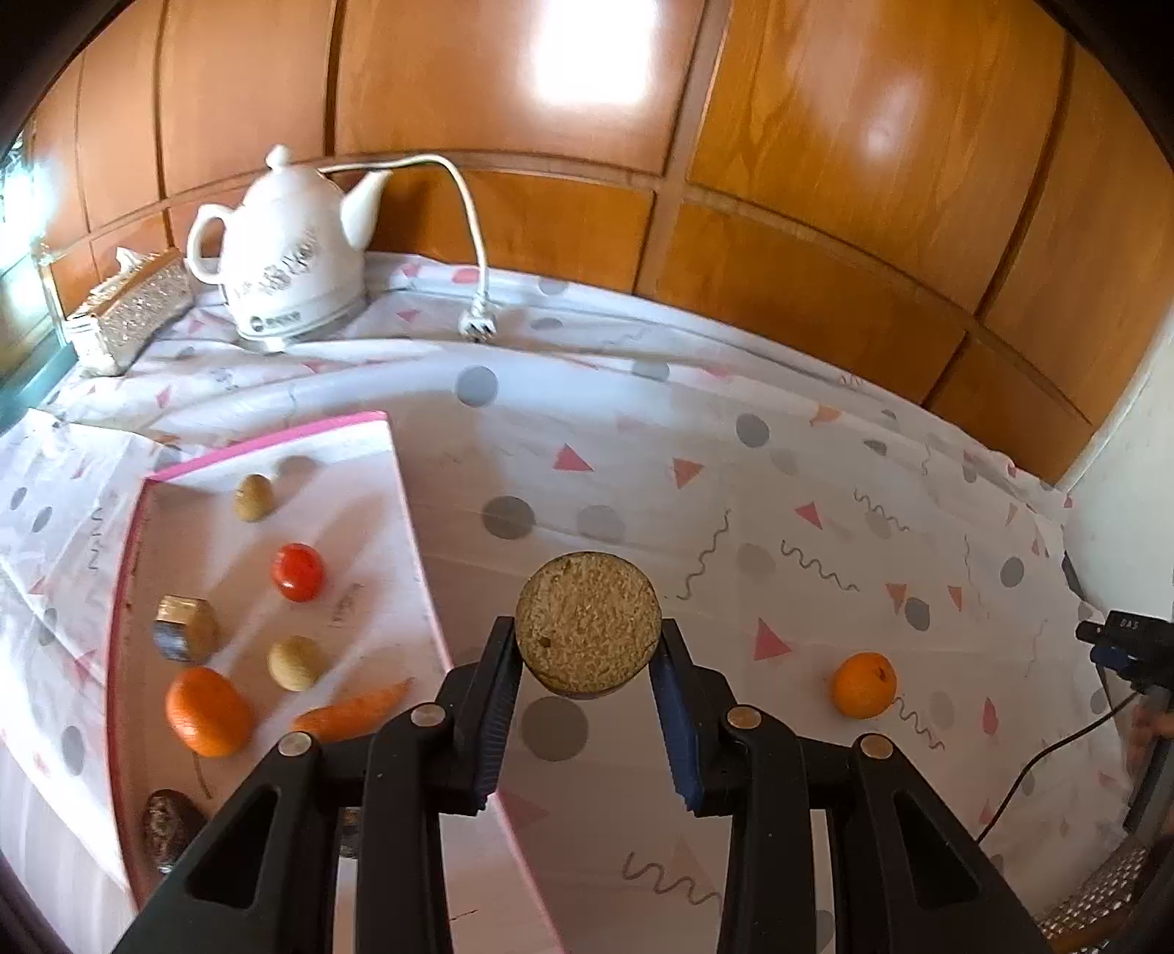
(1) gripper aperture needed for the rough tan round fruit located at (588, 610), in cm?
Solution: It's about 3.3 cm across.
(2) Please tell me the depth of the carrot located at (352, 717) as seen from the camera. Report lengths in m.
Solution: Approximately 0.157 m.
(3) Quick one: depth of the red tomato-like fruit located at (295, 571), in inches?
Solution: 7.4 in or so.
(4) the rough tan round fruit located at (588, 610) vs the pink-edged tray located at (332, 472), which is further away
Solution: Farther: the pink-edged tray
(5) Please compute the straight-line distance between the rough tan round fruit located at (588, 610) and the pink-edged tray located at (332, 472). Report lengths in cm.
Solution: Straight line: 22.7 cm.
